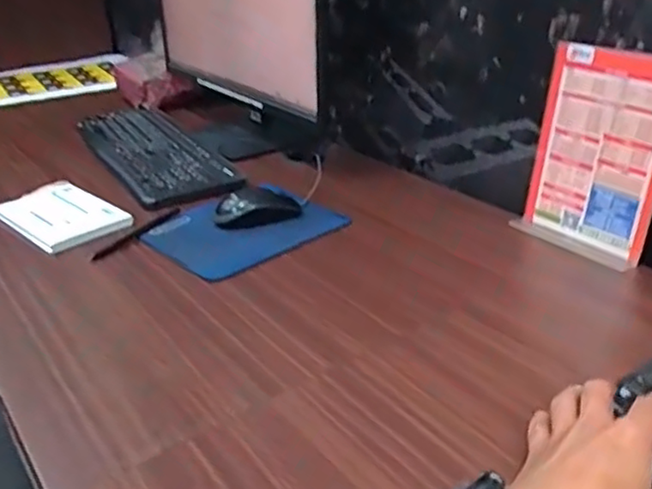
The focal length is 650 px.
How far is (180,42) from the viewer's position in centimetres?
124.3

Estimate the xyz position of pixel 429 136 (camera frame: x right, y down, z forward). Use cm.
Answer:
(15.2, -15.9, 95.7)

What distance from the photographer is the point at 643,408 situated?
1.314ft

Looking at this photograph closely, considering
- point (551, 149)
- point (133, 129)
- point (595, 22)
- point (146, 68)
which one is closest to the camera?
point (595, 22)

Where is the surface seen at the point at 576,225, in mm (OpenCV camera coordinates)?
(288, -22, 745)

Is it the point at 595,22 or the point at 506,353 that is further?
the point at 595,22

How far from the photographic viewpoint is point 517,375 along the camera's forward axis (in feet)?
1.981

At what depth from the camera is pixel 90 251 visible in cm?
76.6

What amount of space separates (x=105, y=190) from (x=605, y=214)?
88.1 centimetres

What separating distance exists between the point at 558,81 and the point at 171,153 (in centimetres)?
56.2

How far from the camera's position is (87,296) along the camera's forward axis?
2.438ft

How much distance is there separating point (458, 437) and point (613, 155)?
35.5 cm

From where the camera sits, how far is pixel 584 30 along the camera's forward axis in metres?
0.698

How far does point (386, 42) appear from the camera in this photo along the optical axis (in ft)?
3.175

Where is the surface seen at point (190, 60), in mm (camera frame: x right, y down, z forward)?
(-256, -348, 1236)

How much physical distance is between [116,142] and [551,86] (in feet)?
2.262

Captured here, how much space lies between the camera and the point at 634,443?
36.2 cm

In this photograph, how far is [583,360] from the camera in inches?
28.17

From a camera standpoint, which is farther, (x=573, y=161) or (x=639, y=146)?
(x=573, y=161)

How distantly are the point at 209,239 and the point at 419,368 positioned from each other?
1.117 ft

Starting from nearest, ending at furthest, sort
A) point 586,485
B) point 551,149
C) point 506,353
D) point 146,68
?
point 586,485 → point 506,353 → point 551,149 → point 146,68

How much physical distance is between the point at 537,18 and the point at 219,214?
1.437ft

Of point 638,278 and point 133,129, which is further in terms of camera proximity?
point 133,129
